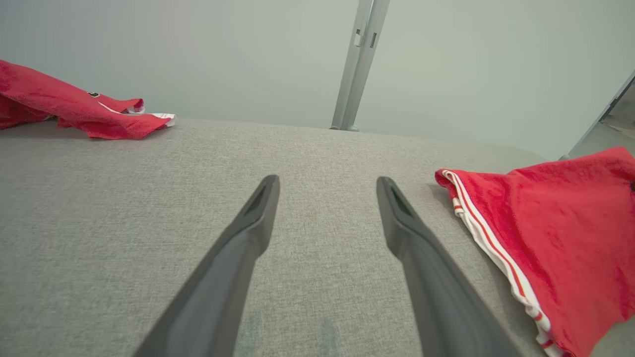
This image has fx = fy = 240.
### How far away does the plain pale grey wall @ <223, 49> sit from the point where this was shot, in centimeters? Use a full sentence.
Relative to the camera, the plain pale grey wall @ <223, 49> sits at a depth of 56.1 cm.

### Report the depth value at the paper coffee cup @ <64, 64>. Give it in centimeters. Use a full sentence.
I don't see the paper coffee cup anywhere in the frame.

